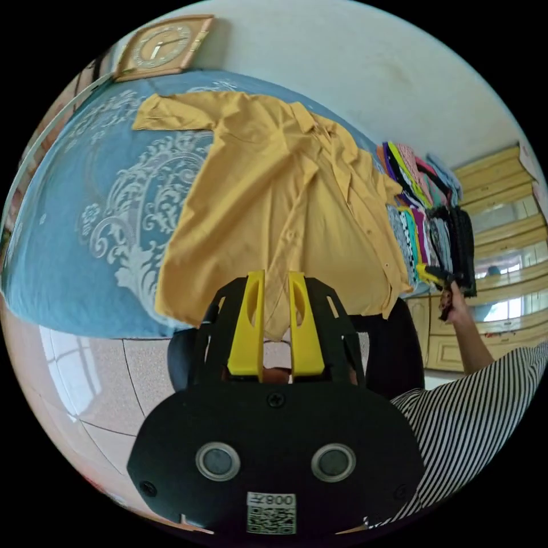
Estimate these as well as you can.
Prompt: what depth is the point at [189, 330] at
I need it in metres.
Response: Around 0.241 metres.

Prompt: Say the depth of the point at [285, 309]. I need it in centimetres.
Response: About 31.0 centimetres.

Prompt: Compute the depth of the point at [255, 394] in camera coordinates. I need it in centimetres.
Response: The point at [255, 394] sits about 4.9 centimetres away.

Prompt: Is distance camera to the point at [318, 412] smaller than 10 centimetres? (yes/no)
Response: yes

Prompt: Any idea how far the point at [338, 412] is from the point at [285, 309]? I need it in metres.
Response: Best guess: 0.268 metres.

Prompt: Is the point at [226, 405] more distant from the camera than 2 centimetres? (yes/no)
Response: yes

